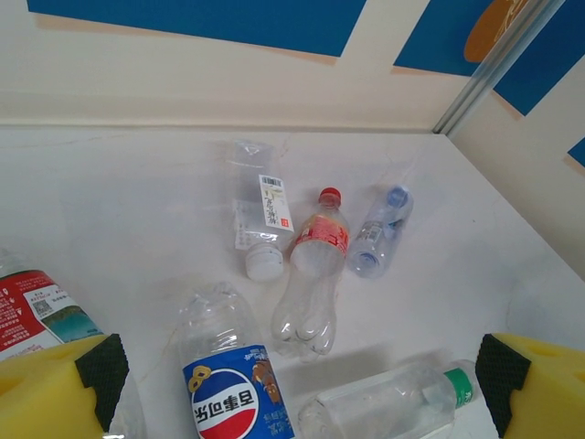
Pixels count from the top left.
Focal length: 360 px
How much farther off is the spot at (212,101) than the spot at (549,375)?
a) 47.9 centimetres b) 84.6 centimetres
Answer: a
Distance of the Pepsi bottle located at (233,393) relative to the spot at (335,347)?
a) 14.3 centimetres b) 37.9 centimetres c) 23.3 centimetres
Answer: a
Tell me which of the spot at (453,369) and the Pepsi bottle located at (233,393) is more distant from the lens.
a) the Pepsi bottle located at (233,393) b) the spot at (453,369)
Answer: b
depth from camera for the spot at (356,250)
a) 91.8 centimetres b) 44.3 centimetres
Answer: b
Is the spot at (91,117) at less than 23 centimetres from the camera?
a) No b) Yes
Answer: a
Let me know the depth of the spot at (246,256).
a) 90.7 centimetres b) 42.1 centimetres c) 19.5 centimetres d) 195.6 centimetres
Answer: b
